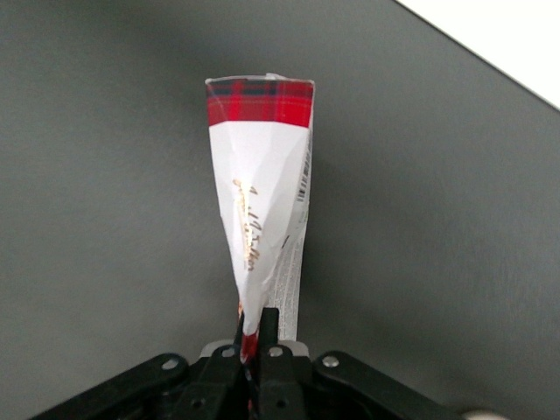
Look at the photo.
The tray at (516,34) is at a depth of 25 centimetres.
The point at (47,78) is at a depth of 24 centimetres.
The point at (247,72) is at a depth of 24 centimetres.
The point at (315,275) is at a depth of 24 centimetres.
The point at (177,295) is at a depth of 24 centimetres.
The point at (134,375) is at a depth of 10 centimetres.
